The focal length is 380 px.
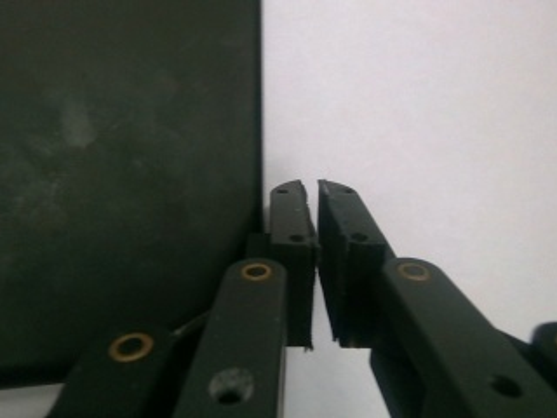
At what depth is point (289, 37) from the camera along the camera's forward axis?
12.9cm

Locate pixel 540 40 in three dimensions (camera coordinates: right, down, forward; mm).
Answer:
(141, -91, 204)

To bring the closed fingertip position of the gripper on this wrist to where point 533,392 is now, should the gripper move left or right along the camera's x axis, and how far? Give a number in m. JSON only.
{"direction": "right", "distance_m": 0.024}

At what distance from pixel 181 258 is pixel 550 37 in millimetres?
236

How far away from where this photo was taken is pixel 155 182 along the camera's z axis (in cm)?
9.1

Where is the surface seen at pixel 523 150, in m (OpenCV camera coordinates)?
(0.116, -0.028, 0.180)

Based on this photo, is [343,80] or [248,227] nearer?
[248,227]

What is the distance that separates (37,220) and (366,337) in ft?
0.25

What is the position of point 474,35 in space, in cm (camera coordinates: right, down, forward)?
(9.2, -8.2, 17.8)

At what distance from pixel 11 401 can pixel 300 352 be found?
2.77 inches

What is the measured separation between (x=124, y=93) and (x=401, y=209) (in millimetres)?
99

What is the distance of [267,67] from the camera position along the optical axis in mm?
122

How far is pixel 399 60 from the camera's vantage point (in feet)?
0.50

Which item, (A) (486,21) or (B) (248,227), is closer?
(B) (248,227)

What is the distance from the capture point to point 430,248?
0.14 metres

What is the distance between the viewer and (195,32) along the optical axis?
0.10 metres

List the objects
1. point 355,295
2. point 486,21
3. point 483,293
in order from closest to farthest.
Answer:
point 355,295
point 483,293
point 486,21

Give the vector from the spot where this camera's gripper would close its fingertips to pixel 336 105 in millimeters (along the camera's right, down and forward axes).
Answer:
(13, -38, 21)

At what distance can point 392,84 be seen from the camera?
0.15 metres

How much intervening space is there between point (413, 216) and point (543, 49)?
144mm

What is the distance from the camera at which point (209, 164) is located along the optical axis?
0.10 m

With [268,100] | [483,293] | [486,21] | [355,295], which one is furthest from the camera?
[486,21]

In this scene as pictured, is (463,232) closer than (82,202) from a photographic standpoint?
No

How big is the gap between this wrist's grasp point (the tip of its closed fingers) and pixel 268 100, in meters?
0.04

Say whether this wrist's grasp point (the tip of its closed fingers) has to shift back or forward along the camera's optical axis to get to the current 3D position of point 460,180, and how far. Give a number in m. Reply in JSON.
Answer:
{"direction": "forward", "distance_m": 0.044}

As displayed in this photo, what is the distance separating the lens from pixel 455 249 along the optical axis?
14.7 centimetres

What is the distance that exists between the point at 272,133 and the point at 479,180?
97 mm
